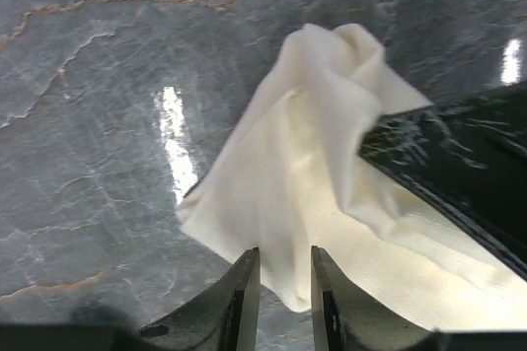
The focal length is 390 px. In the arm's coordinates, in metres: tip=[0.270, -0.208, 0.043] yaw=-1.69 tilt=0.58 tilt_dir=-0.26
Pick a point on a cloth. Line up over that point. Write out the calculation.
Cloth: at (288, 186)
Going straight down, the gripper lands at: (280, 238)
Gap right in the image ≈ 0.003 m
Gap up in the image ≈ 0.023 m
Image right, in the arm's axes = (cos(yaw), sin(yaw)) = (cos(-1.69), sin(-1.69)) = (-0.119, -0.993)
Image up, in the arm's axes = (-sin(yaw), cos(yaw)) = (0.993, -0.119)
Move = gap right × image right + gap up × image up = 0.003 × (-0.119, -0.993) + 0.023 × (0.993, -0.119) = (0.022, -0.006) m
Goal = tip + move = (0.270, -0.208) + (0.022, -0.006) = (0.292, -0.214) m
Distance to move = √(0.022² + (-0.006)²) = 0.023 m
Lined up to begin with (within 0.02 m)? 0.023 ≥ 0.02, so no
